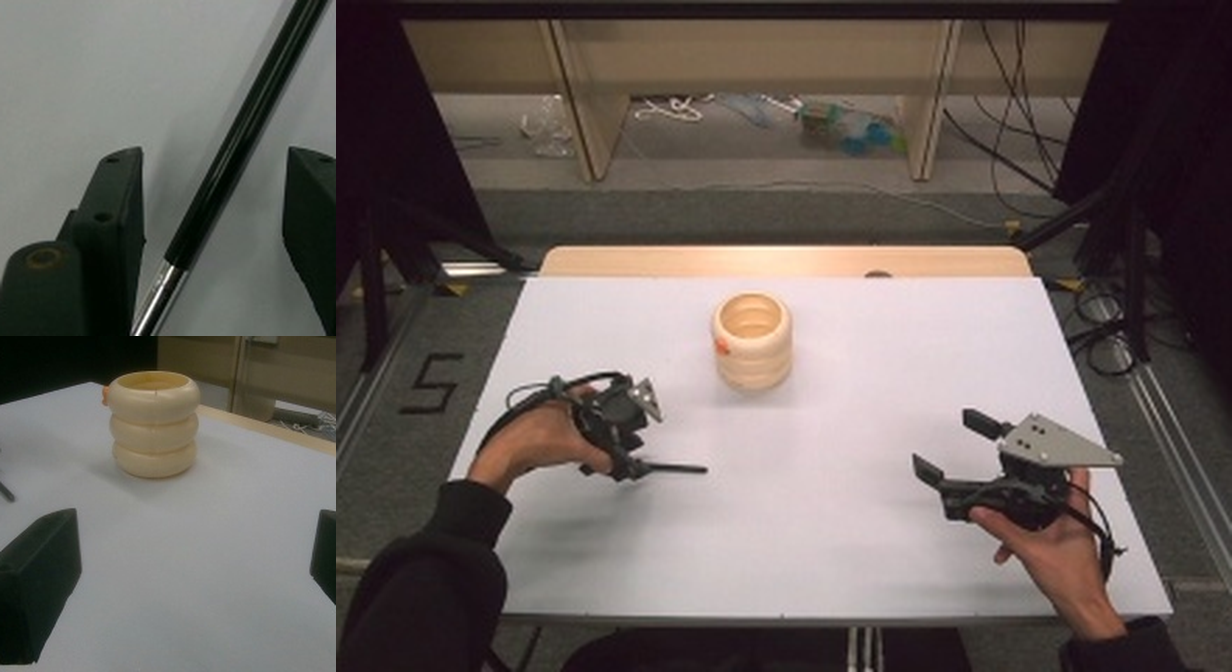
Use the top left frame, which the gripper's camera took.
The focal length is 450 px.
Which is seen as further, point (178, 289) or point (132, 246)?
point (178, 289)

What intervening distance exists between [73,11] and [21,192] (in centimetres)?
5.1

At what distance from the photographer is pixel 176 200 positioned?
4.77 inches

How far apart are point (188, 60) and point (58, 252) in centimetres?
6.7

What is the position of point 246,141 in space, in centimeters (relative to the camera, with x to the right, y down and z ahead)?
(2.0, -0.7, 11.6)

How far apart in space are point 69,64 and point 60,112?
0.043ft

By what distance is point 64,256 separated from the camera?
6.9cm

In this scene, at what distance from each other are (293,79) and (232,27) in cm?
2.1

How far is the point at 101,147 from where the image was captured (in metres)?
0.122

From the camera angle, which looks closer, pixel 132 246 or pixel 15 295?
pixel 15 295

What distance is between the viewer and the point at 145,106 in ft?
0.394

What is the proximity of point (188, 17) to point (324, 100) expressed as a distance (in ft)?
0.137

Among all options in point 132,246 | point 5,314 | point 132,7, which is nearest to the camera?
point 5,314

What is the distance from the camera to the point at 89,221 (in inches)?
2.85

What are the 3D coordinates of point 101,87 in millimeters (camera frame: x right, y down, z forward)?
(-18, -22, 121)

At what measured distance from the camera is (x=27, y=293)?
0.203 feet

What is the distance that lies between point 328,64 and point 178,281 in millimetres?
70

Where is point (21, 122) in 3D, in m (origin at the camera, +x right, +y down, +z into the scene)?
(-0.040, -0.013, 0.123)

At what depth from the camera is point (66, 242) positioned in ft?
0.241

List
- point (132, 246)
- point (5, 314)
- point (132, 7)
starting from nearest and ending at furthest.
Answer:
1. point (5, 314)
2. point (132, 246)
3. point (132, 7)

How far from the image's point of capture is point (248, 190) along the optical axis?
119mm

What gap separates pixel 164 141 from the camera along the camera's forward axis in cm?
12.0
